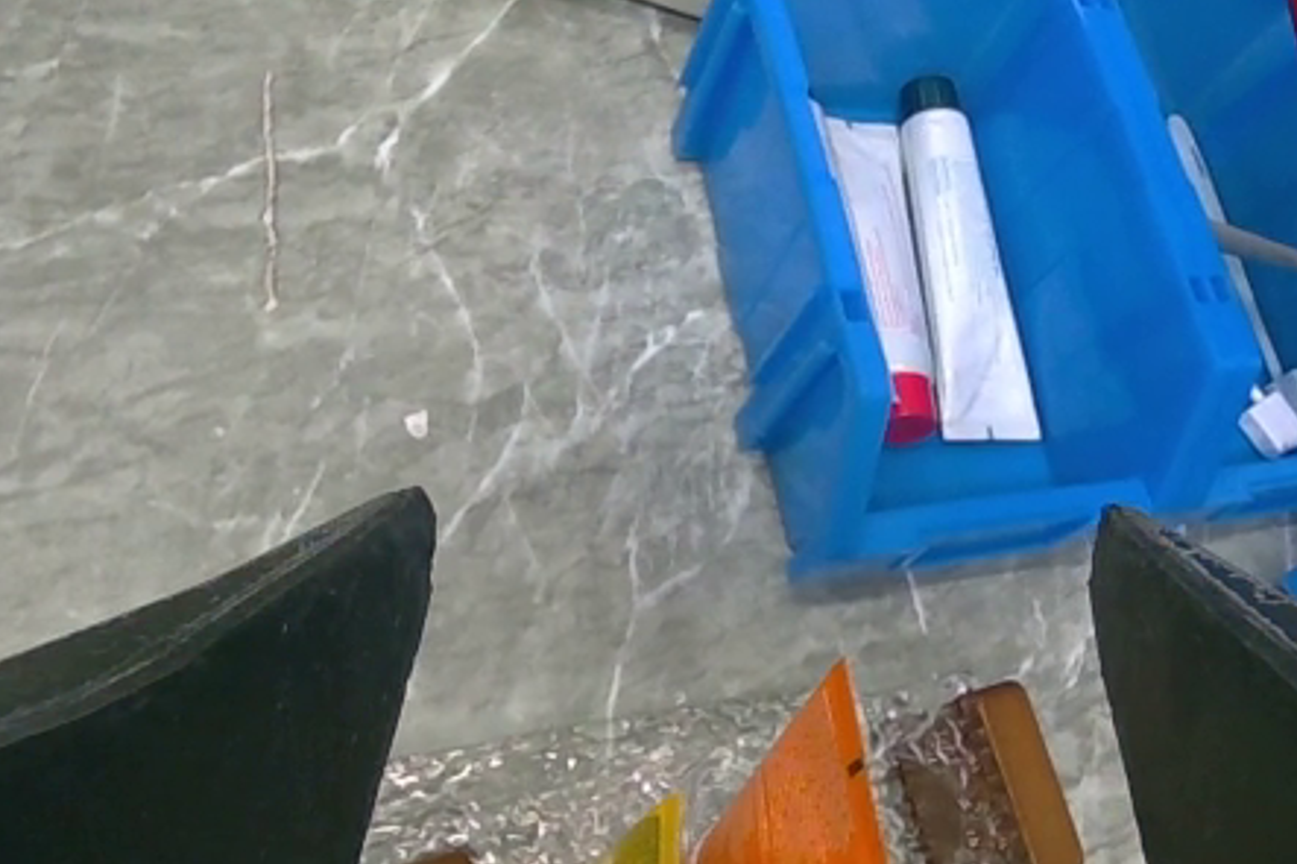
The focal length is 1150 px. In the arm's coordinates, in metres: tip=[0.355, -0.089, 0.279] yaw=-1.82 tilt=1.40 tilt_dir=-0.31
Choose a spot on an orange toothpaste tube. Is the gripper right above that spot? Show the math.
Orange toothpaste tube: at (797, 839)
Spot straight below the gripper: (503, 818)
Offset right in the picture ≈ 0.052 m
Offset up in the picture ≈ -0.020 m
Picture right, in the arm's axes = (cos(yaw), sin(yaw)) = (cos(-1.82), sin(-1.82)) = (-0.247, -0.969)
Picture up, in the arm's axes = (-sin(yaw), cos(yaw)) = (0.969, -0.247)
Move = offset right × picture right + offset up × picture up = 0.052 × (-0.247, -0.969) + (-0.020) × (0.969, -0.247) = (-0.032, -0.045) m
New position = tip + move = (0.355, -0.089) + (-0.032, -0.045) = (0.323, -0.134) m
Length of the move = √((-0.032)² + (-0.045)²) = 0.055 m
Lined up (within 0.02 m)? 0.055 ≥ 0.02, so no
